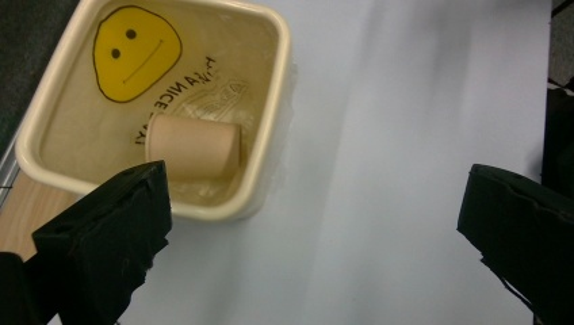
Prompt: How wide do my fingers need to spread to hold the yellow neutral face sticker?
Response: approx. 7.5 cm

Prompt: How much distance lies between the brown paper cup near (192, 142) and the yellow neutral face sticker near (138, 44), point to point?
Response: approx. 9.7 cm

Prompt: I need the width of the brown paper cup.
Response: approx. 5.7 cm

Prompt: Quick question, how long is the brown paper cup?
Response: approx. 8.3 cm

